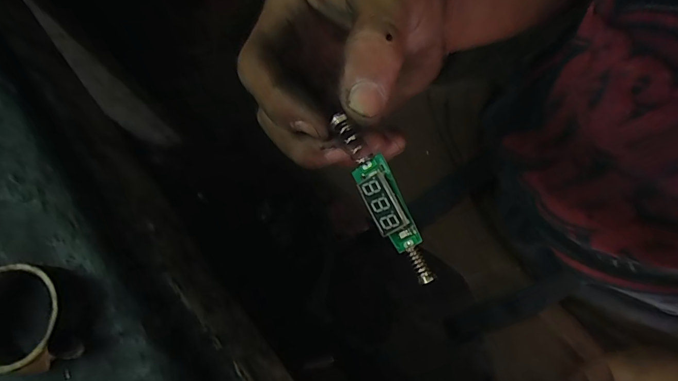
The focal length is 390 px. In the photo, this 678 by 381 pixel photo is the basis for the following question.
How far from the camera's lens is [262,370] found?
0.224m

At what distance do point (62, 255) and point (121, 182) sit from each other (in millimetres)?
64

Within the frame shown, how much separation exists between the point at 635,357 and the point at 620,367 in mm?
11

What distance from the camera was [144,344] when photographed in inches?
7.25

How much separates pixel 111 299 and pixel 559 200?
320 millimetres

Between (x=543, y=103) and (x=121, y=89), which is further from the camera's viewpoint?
(x=121, y=89)

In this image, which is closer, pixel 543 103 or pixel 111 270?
pixel 111 270

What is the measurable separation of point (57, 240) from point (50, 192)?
0.026m

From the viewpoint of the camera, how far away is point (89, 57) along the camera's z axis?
488 millimetres

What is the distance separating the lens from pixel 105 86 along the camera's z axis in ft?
1.745

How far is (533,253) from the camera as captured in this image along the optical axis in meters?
0.366

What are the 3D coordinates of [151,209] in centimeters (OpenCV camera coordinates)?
(-11.4, 1.2, 25.5)

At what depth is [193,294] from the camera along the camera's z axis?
22.6cm

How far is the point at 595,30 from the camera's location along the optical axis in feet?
0.887

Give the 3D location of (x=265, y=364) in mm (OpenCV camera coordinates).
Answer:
(-42, 101, 232)

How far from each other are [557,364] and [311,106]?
0.405m

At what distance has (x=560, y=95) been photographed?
312mm

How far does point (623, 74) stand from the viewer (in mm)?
233

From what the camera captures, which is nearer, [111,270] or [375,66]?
[375,66]

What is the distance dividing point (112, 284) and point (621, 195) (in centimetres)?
30.9

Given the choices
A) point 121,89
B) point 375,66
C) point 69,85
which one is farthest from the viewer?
point 121,89

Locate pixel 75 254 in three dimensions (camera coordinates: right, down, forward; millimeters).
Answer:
(-122, 30, 199)

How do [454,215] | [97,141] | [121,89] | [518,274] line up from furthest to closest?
[121,89]
[454,215]
[518,274]
[97,141]
